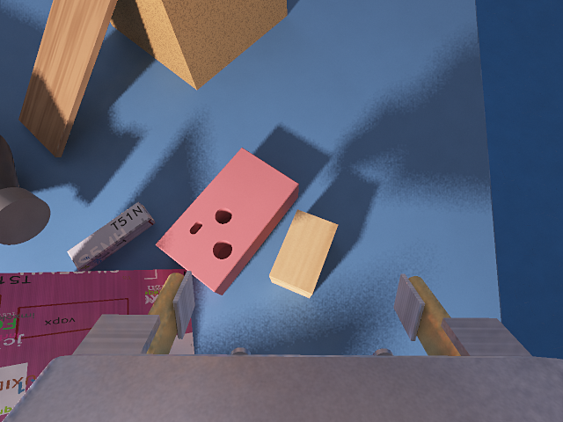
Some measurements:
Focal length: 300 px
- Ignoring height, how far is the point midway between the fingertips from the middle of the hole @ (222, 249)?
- ~5 cm.
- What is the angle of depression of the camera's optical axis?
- ~69°.
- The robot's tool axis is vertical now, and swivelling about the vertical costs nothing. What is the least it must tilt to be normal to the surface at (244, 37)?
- ~90°.
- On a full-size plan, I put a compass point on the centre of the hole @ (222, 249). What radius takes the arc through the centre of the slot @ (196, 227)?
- ~2 cm.
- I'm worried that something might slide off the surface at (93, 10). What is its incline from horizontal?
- ~34°.
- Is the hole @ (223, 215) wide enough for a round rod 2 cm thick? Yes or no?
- No.
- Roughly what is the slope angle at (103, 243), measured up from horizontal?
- ~1°.
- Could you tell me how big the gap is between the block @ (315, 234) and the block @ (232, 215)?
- ~1 cm.
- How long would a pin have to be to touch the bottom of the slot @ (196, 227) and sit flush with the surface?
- ~1 cm.
